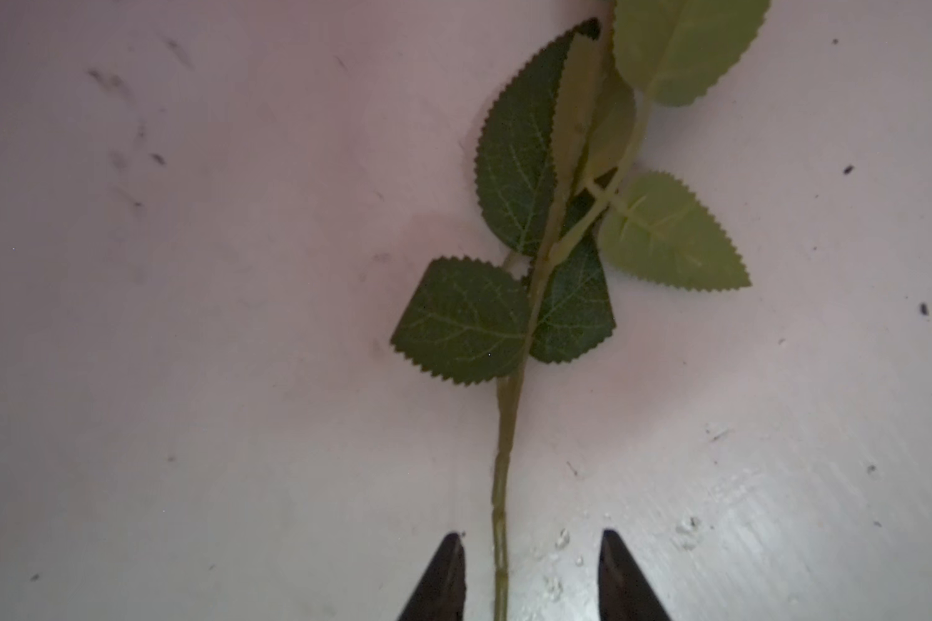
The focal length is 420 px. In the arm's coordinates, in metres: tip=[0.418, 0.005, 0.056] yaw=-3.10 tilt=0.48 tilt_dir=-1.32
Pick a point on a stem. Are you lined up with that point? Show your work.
Stem: at (503, 527)
Spot straight below the gripper: (532, 485)
Offset right in the image ≈ -0.010 m
Offset up in the image ≈ -0.014 m
Image right, in the arm's axes = (cos(yaw), sin(yaw)) = (cos(-3.10), sin(-3.10)) = (-0.999, -0.042)
Image up, in the arm's axes = (-sin(yaw), cos(yaw)) = (0.042, -0.999)
Move = offset right * image right + offset up * image up = -0.010 * (-0.999, -0.042) + (-0.014) * (0.042, -0.999) = (0.009, 0.014) m
Goal = tip + move = (0.418, 0.005) + (0.009, 0.014) = (0.427, 0.019) m
Distance to move = sqrt(0.009^2 + 0.014^2) = 0.017 m
Lined up (within 0.02 m)? 0.017 < 0.02, so yes
